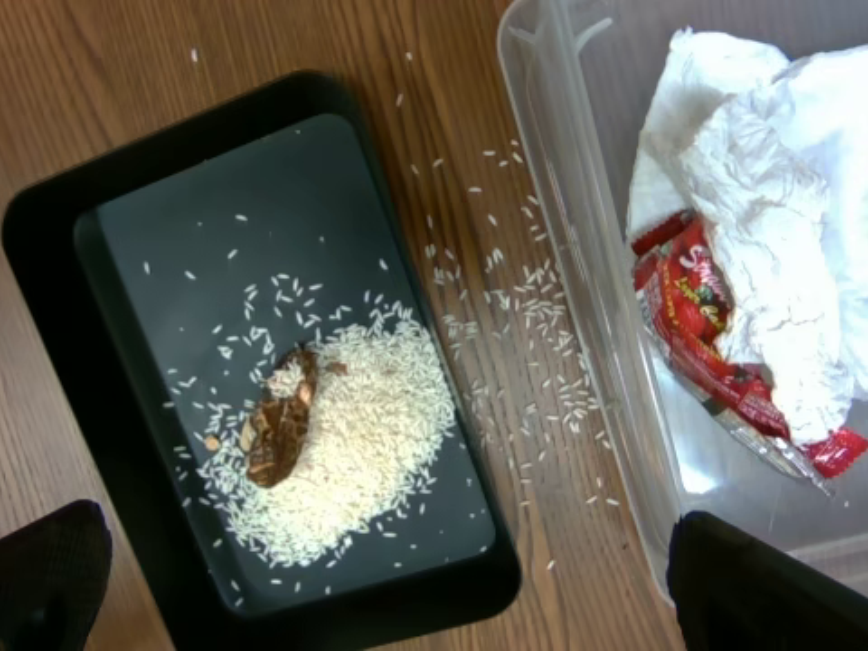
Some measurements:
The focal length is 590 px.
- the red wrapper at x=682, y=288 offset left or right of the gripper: right: 5 inches
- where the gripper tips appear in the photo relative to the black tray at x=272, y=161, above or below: below
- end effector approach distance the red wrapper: 7 inches
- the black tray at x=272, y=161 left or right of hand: left
